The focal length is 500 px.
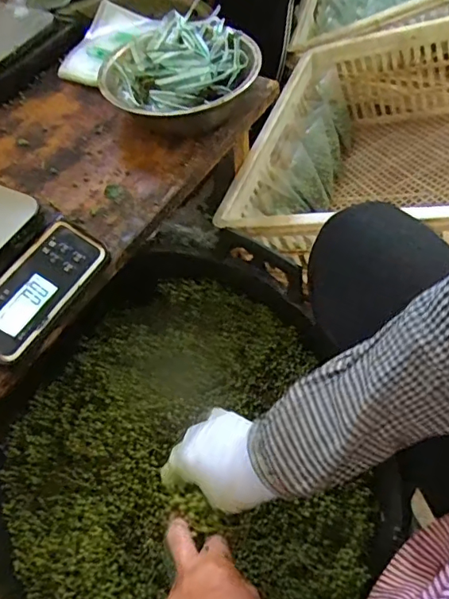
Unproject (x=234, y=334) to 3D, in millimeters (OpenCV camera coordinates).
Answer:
(12, 44, 633)

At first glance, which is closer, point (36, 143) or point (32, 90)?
point (36, 143)

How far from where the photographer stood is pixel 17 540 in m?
0.548

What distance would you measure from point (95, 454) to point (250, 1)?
82.5 centimetres

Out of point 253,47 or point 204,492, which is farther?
point 253,47

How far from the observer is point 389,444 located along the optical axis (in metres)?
0.358

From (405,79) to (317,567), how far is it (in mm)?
784

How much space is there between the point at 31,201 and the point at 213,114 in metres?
0.225

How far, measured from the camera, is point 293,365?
24.24 inches

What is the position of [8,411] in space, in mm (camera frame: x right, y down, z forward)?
(-269, 139, 627)

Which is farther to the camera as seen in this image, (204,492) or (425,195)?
(425,195)

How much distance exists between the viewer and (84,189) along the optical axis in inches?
22.86

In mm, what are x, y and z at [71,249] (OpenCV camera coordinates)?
(-150, -49, 497)

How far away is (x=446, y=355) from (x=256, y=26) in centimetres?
85.3

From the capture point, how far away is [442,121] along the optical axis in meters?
0.872

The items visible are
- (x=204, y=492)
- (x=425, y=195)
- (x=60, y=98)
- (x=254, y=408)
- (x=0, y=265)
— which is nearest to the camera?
(x=204, y=492)

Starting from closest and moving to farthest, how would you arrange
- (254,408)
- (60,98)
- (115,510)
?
(115,510) < (254,408) < (60,98)

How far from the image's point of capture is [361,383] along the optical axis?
0.348 meters

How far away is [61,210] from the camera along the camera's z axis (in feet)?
1.859

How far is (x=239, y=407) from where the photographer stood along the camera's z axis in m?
0.596

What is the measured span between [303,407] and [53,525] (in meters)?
0.347

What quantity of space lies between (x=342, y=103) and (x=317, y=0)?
0.333 meters

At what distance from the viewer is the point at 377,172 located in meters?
0.862
